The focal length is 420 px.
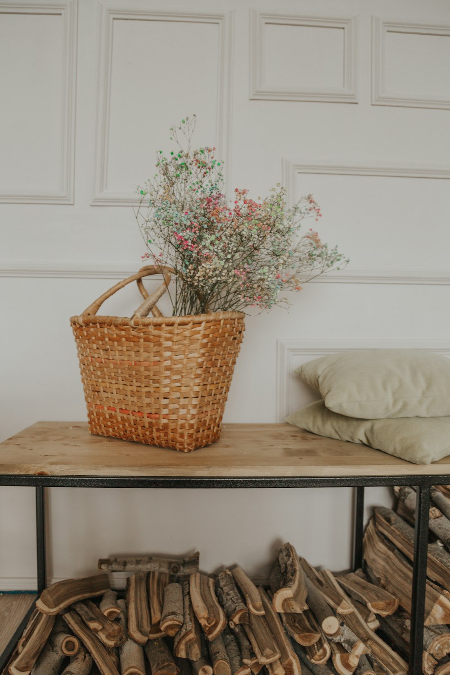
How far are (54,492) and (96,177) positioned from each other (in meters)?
1.19

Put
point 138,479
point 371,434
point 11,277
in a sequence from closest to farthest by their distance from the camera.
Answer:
point 138,479, point 371,434, point 11,277

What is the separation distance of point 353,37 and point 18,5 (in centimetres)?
127

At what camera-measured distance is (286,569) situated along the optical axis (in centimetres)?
143

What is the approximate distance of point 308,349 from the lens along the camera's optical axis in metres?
1.62

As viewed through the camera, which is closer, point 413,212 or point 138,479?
point 138,479

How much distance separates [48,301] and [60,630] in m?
1.08

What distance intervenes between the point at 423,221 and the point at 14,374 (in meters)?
1.68

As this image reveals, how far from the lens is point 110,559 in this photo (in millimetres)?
1535

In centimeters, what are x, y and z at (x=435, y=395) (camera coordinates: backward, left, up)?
(-117, -58, -16)

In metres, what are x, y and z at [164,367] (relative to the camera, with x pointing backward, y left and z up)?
(-1.08, 0.15, -0.08)

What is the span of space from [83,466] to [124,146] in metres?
1.18

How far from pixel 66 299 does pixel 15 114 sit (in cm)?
71

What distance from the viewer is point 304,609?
1.28 meters

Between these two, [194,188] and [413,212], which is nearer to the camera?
[194,188]

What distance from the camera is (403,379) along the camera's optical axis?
1.21 m

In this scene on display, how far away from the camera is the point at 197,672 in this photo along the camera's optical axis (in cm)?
117

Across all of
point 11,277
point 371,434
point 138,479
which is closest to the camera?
point 138,479

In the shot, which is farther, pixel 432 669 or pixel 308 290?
pixel 308 290

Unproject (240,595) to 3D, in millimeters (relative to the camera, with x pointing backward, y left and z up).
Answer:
(-1379, -51, -840)

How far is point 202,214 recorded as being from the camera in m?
1.15

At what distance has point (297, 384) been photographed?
164 centimetres

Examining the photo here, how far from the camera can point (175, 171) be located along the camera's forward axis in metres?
1.21
